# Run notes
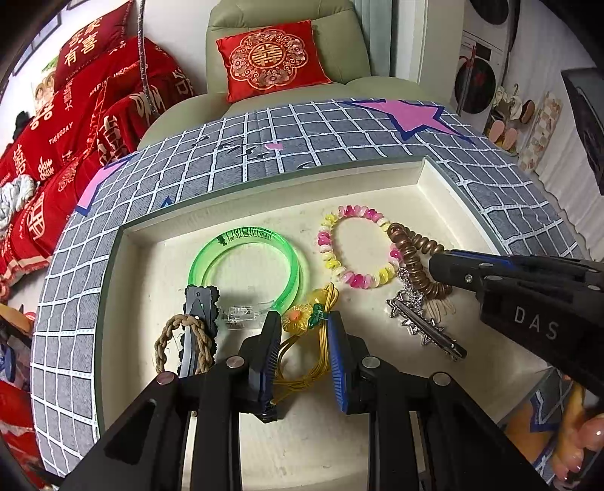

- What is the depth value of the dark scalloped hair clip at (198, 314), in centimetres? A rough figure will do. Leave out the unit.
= 12
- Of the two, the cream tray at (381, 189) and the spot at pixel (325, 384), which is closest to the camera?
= spot at pixel (325, 384)
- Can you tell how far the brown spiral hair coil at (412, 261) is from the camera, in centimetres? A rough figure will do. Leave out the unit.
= 14
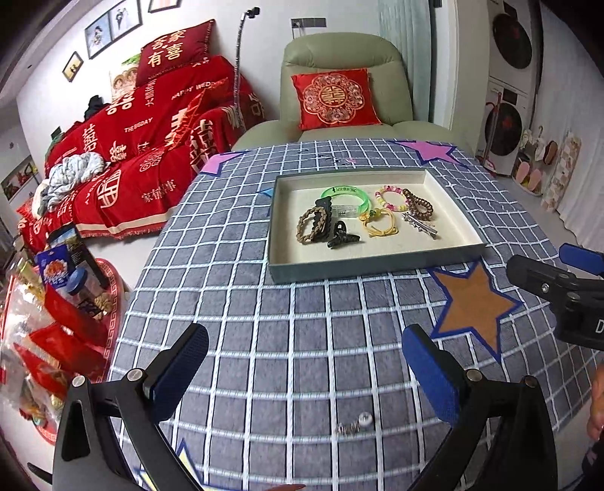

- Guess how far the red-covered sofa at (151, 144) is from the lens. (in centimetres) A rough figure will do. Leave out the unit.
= 128
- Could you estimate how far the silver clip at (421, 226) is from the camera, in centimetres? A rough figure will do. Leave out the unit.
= 31
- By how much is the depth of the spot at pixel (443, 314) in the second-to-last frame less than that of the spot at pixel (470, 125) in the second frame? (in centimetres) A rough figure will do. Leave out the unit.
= 84
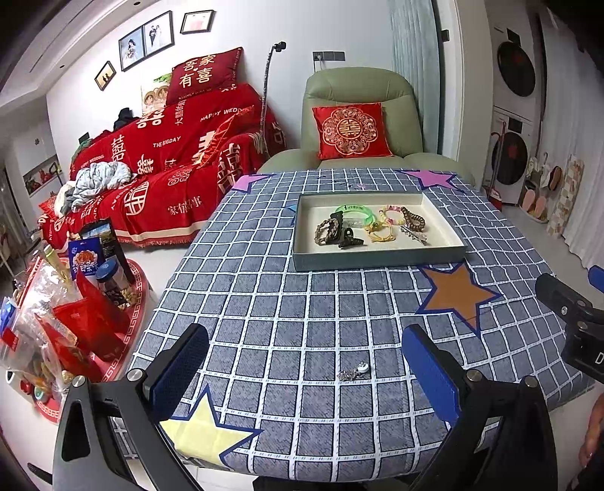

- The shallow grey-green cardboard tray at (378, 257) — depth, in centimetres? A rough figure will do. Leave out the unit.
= 33
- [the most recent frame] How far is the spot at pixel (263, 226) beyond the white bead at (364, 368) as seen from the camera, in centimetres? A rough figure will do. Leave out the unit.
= 25
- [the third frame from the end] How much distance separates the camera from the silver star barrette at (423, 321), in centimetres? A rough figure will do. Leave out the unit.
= 13
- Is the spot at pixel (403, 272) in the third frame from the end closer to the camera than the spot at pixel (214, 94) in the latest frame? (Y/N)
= Y.
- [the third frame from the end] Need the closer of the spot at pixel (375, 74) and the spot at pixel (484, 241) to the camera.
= spot at pixel (484, 241)
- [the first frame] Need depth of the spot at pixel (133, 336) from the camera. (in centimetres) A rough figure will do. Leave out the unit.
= 13
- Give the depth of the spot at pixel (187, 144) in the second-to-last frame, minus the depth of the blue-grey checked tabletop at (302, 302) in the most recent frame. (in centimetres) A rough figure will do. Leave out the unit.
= 66
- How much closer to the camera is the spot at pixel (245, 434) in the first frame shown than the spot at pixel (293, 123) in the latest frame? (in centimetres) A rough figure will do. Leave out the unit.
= 159
